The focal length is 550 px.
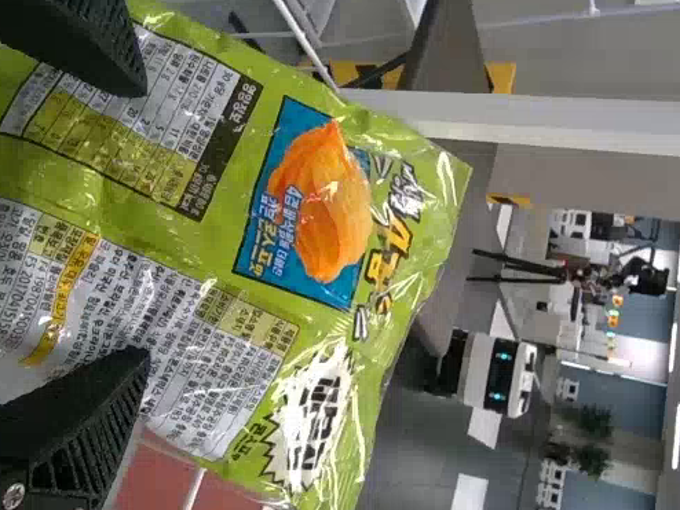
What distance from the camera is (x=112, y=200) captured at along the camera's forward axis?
0.522 feet

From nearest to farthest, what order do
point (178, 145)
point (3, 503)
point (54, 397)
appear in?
point (3, 503)
point (54, 397)
point (178, 145)

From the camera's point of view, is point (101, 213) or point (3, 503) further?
point (101, 213)

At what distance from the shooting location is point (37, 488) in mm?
100

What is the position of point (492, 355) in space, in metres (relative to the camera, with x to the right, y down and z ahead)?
(1.031, 0.679, 3.681)

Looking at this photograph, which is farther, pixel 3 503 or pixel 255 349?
pixel 255 349

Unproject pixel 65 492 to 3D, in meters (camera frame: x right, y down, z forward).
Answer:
(-0.053, 0.046, 0.109)

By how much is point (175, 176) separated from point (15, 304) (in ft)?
0.181

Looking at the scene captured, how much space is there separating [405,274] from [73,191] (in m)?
0.123

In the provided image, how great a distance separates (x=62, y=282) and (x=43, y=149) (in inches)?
1.50

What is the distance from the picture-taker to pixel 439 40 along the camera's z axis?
3.706 feet

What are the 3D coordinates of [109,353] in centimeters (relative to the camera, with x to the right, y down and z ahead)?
(-6.4, 2.7, 15.4)

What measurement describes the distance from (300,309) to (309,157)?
0.053 metres

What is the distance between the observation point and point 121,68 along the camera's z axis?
13.8 cm

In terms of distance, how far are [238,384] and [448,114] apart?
0.136m

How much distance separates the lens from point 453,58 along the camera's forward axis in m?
1.201

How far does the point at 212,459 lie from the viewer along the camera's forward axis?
184 millimetres

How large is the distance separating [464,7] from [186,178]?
1.235 m

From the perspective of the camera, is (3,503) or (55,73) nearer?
(3,503)

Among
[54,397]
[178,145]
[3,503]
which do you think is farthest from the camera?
[178,145]

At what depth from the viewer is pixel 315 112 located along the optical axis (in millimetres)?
194

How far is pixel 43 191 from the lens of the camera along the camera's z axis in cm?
15.0

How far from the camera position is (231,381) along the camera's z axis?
17.4cm
